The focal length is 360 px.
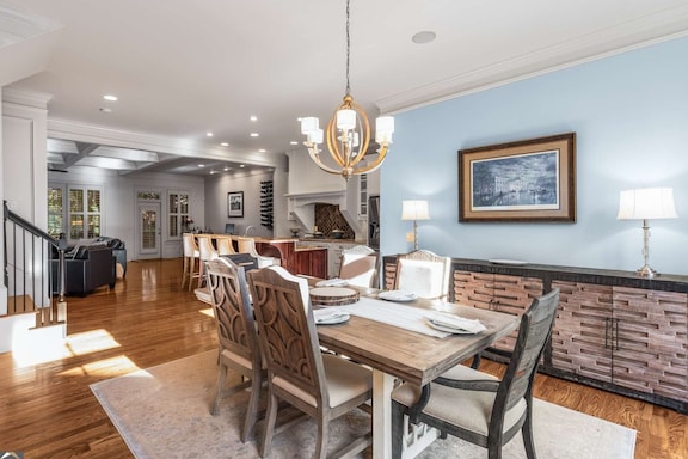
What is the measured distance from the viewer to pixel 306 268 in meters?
6.24

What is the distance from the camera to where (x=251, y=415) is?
81.3 inches

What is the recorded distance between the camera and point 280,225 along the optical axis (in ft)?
28.0

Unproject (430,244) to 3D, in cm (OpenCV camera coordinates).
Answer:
(97, 17, 411)

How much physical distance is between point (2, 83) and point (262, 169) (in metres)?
6.07

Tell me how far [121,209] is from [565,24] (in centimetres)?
1111

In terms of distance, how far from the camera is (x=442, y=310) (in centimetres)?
216

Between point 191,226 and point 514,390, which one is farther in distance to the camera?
point 191,226

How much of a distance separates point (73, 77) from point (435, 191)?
3.99 meters

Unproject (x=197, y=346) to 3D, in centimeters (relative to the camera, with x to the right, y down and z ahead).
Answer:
(-147, 116, 358)

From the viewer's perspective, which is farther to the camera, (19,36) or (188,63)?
(188,63)

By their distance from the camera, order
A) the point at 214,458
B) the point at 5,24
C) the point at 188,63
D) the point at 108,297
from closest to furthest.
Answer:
the point at 214,458
the point at 5,24
the point at 188,63
the point at 108,297

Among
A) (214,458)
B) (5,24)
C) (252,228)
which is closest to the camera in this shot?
(214,458)

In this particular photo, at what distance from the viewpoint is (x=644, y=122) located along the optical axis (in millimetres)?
2832

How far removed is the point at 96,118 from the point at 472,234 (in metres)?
5.33

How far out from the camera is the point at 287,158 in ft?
27.6

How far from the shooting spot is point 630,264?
291 centimetres

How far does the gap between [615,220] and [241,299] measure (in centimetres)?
294

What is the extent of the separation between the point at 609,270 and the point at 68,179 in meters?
11.6

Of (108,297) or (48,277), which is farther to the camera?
(108,297)

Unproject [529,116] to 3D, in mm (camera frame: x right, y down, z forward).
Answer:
(1706, -1043, 3376)

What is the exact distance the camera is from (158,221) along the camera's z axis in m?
11.0

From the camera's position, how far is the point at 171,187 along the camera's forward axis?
11.2 meters
